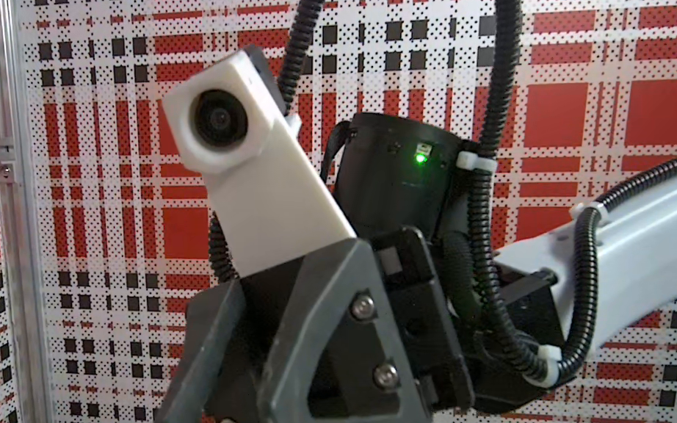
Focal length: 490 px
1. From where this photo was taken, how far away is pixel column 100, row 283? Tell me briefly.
69 cm from the camera.
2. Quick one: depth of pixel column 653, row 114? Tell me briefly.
69 cm from the camera.
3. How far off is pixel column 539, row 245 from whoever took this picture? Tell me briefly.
32 cm or so.
